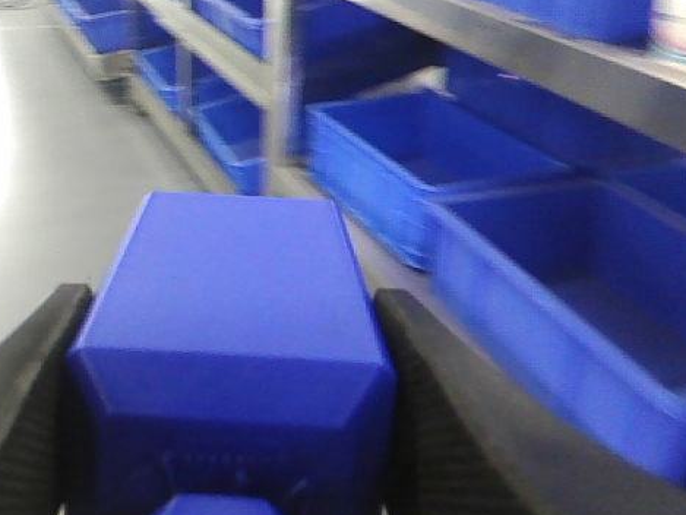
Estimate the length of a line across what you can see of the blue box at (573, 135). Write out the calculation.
Actual span ≈ 43.2 cm
Edges: (448, 76), (644, 168)
Span in pixels = sqrt((644 - 448)^2 + (168 - 76)^2) = 217 px
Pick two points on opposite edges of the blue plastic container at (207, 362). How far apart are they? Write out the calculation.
Actual span ≈ 4.5 cm
Edges: (66, 361), (389, 365)
Span in pixels = sqrt((389 - 66)^2 + (365 - 361)^2) = 323 px
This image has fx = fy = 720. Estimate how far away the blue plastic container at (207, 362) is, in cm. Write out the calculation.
Depth = focal length * actual span / span in pixels = 720 * 4.5 / 323 = 10.0 cm
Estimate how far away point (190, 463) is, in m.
0.096
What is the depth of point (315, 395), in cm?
9.5
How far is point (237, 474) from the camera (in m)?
0.096
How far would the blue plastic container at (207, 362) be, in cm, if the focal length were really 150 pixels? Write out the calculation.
Depth = focal length * actual span / span in pixels = 150 * 4.5 / 323 = 2.1 cm
